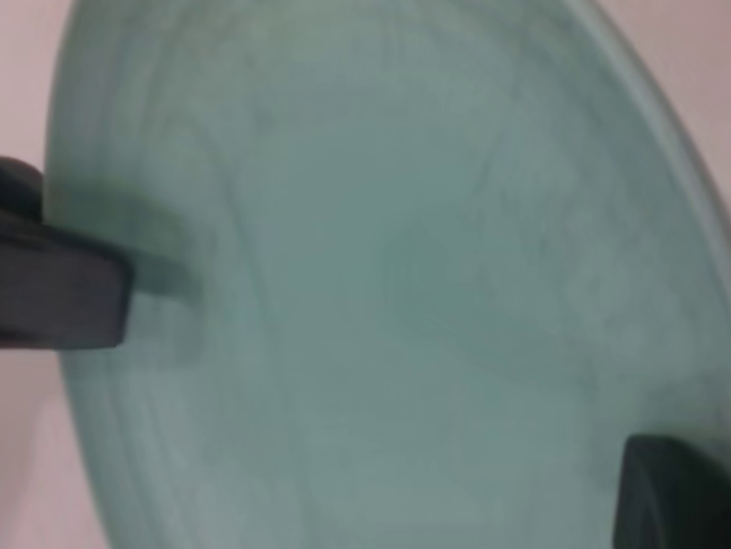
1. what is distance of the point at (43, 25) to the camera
578 millimeters
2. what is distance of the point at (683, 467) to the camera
112 millimeters
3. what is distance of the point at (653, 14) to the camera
310 millimeters
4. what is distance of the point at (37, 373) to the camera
485 millimeters
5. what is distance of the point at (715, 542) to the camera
94 millimeters
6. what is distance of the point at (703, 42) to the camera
296 millimeters
